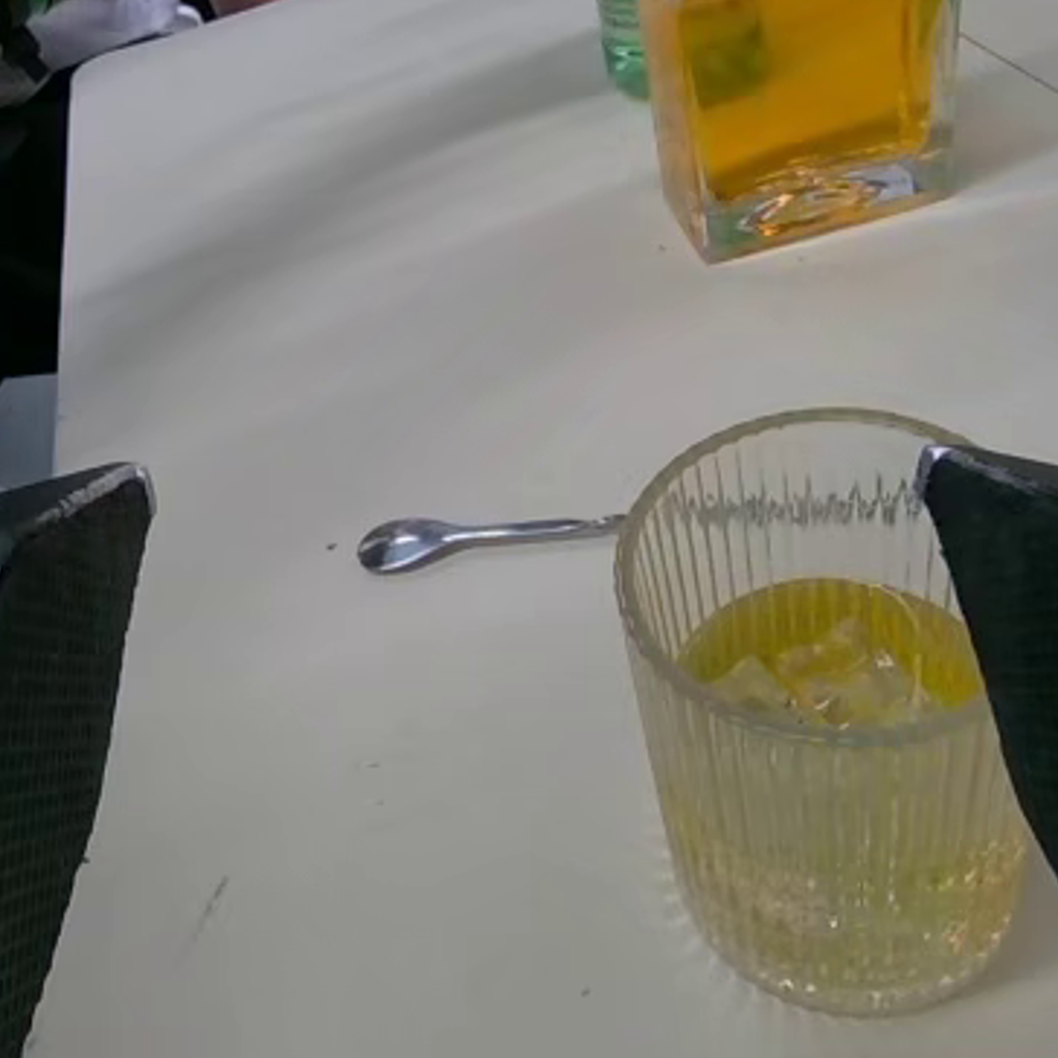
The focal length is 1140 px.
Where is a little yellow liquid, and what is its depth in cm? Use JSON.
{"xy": [847, 870], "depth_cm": 17.4}
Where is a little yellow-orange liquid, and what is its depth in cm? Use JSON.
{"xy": [789, 42], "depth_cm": 34.3}
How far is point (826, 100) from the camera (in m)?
0.355
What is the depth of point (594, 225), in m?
0.418
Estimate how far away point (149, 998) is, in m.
0.238
